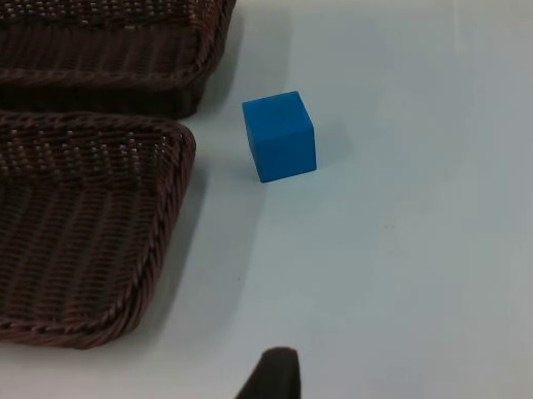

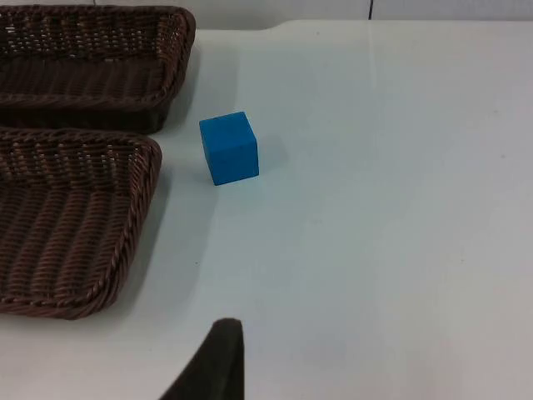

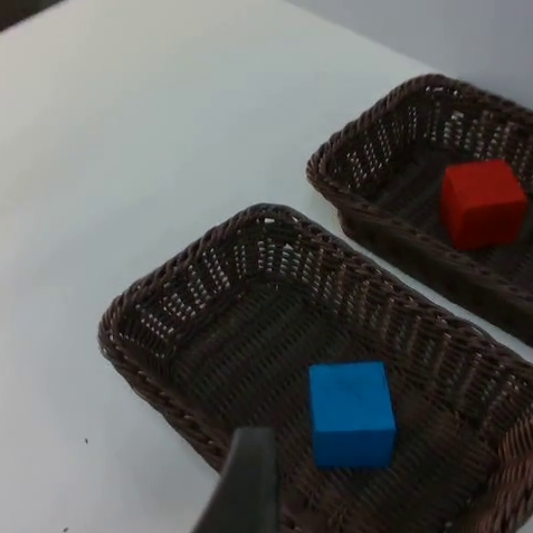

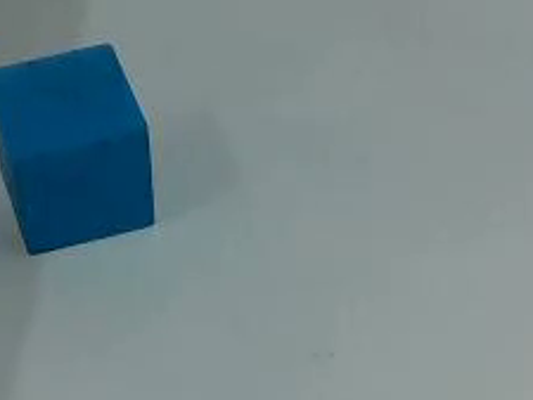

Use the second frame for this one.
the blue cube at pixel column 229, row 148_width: 5.2 cm
